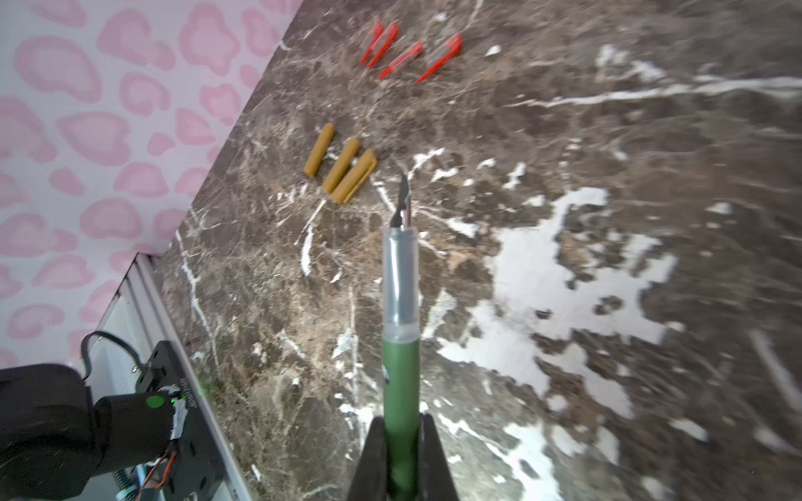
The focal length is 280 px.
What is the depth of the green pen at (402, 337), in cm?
8.1
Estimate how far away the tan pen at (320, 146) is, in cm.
29.5
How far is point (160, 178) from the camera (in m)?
0.476
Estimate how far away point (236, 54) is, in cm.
48.1
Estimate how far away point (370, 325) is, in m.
0.229
